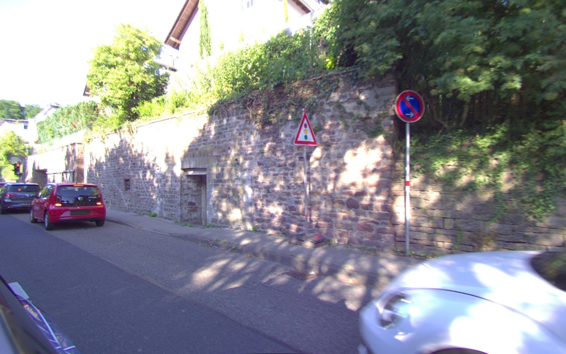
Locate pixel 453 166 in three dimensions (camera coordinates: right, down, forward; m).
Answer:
(3.22, -0.16, 5.41)

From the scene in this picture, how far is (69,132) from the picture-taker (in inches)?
946

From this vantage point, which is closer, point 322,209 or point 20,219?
point 322,209

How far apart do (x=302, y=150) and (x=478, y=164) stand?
3.53 meters

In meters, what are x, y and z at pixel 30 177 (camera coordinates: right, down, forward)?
(-23.97, 0.15, 28.46)

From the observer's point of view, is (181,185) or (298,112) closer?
(298,112)

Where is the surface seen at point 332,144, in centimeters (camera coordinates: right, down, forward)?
(122, -68, 670)

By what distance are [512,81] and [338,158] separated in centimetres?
325

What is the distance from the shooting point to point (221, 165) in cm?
923

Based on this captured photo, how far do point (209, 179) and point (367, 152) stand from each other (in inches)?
212

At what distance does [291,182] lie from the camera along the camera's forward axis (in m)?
7.46

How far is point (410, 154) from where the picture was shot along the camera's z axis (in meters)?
5.87

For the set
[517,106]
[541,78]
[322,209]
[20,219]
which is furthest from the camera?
[20,219]

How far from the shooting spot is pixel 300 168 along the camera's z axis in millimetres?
7307

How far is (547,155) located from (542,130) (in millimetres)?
420

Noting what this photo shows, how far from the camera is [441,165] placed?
216 inches

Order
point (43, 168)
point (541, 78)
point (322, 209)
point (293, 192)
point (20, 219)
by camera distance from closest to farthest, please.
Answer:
1. point (541, 78)
2. point (322, 209)
3. point (293, 192)
4. point (20, 219)
5. point (43, 168)

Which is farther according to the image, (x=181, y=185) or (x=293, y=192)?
(x=181, y=185)

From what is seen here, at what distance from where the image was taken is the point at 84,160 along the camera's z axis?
59.3ft

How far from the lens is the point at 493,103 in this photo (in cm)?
551

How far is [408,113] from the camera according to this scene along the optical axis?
5533 millimetres

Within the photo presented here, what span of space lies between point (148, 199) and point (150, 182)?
0.86m

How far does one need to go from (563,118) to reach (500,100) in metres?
1.24
